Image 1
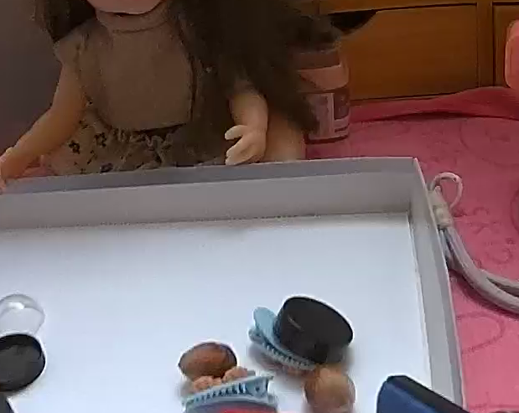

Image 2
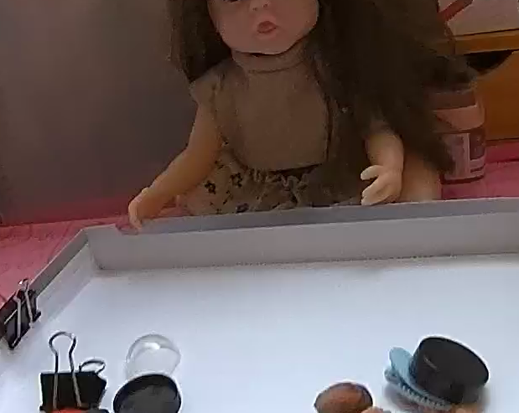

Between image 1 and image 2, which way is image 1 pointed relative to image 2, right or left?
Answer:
Right
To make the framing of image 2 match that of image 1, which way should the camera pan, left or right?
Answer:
Right
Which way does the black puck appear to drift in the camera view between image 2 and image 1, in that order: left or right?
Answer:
Left
